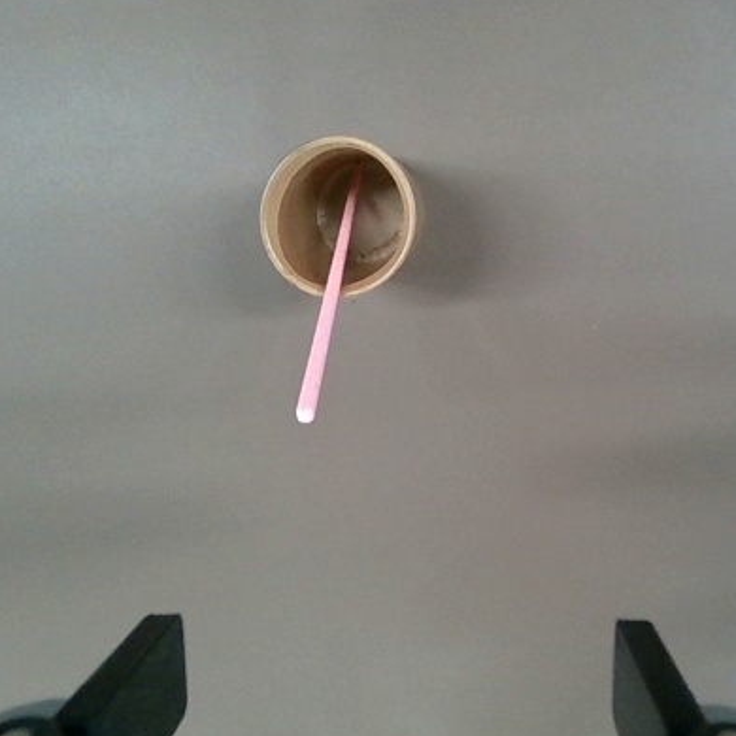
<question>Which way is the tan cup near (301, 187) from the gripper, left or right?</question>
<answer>left</answer>
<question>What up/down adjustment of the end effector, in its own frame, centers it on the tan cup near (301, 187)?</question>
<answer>up 13.3 cm</answer>
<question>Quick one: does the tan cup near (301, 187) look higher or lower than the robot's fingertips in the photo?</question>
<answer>higher</answer>
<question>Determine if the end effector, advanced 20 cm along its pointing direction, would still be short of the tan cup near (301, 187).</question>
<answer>yes</answer>
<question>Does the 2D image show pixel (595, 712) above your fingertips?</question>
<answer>no</answer>
